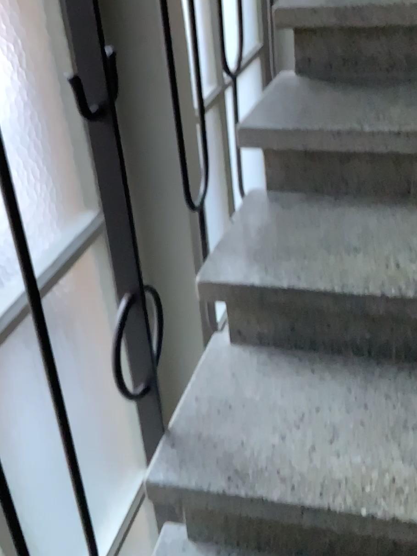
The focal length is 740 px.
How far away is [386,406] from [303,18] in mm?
894

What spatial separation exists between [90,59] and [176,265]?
107cm

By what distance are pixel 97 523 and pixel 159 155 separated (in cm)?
100

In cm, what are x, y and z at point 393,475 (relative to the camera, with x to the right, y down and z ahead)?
(27, 29, 108)

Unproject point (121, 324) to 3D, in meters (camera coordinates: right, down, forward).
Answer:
(-0.13, 0.07, 1.12)

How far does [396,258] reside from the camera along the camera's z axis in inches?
49.8

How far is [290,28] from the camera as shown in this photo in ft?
5.47

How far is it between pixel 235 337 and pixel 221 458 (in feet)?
0.94

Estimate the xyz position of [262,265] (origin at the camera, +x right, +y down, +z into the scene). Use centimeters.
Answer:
(10, -2, 130)

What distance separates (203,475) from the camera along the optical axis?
1.13 m

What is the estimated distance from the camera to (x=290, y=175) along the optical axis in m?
1.53

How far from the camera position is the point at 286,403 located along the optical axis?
1.24 meters

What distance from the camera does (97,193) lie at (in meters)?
1.12

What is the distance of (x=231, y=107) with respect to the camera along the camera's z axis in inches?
105

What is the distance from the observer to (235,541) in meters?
1.20

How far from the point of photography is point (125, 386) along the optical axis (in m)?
1.25
